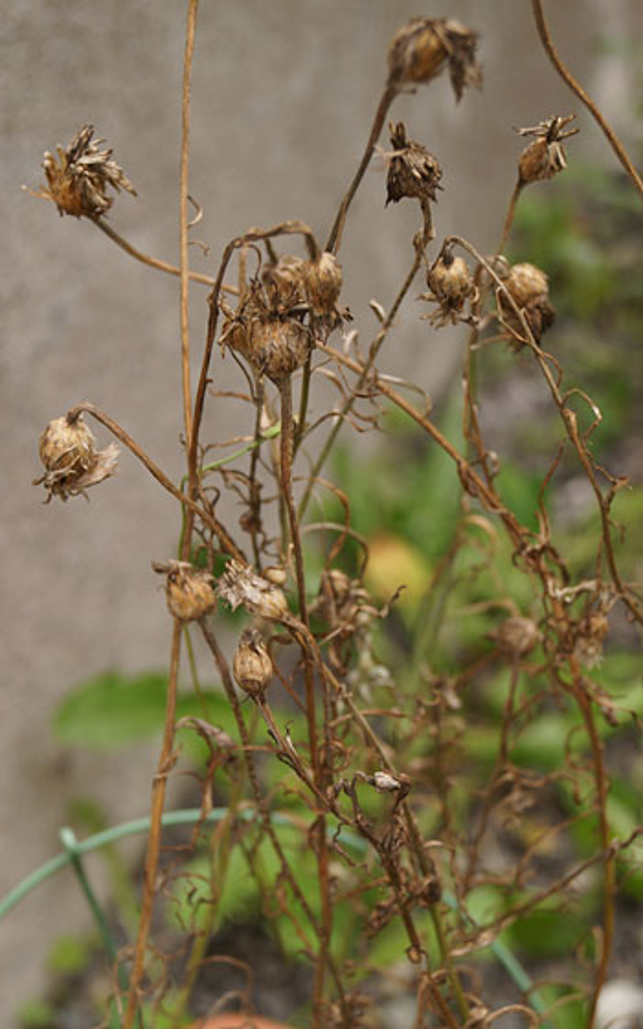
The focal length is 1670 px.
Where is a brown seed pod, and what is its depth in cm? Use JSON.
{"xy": [83, 177], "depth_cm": 26.7}
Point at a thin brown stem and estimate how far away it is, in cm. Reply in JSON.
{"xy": [158, 474], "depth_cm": 26.1}
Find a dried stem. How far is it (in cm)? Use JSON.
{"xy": [153, 833], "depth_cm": 29.4}
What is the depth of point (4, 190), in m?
0.425
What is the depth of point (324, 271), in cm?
24.5
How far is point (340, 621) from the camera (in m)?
0.310
